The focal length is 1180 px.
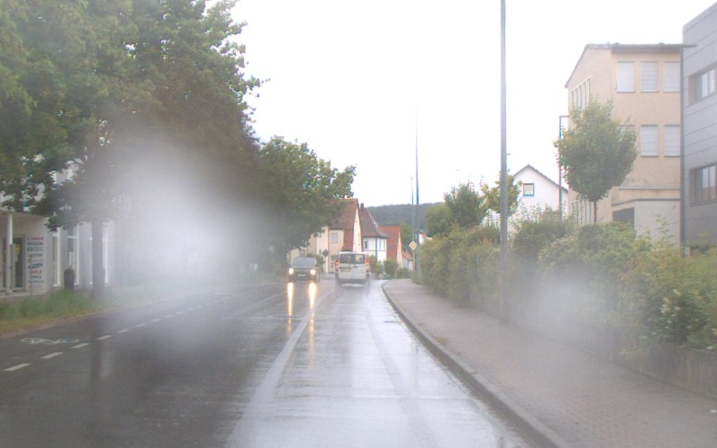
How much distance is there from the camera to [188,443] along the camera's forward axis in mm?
9778

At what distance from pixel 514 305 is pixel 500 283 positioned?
130 inches

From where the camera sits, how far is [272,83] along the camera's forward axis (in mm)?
37845

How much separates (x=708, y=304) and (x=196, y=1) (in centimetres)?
2626

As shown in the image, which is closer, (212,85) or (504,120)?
(504,120)

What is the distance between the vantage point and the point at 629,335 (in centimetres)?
1519

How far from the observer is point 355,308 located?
62.3 metres

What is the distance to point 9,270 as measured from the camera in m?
44.9

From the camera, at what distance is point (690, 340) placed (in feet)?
42.1

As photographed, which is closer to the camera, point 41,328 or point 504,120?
point 41,328

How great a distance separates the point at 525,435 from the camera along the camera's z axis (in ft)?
34.5

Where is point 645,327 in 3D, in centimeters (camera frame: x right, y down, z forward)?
(350, 121, 1445)

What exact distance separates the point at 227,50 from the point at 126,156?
16.7 feet

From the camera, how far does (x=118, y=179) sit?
111 ft

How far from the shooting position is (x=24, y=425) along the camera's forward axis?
1041 cm

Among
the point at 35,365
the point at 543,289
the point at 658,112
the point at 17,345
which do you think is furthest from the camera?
the point at 658,112

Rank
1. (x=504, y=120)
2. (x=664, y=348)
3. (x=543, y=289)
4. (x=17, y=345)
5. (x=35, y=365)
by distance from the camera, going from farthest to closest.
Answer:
(x=504, y=120) → (x=543, y=289) → (x=17, y=345) → (x=35, y=365) → (x=664, y=348)

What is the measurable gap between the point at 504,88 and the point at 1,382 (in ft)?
47.2

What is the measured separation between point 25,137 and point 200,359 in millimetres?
31363

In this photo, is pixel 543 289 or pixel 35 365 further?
pixel 543 289

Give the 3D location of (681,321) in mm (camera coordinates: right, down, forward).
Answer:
(3536, 1025, 12947)

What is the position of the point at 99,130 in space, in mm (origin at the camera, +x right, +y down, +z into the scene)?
(-6929, -2385, 31547)

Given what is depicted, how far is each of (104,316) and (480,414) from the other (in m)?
18.7
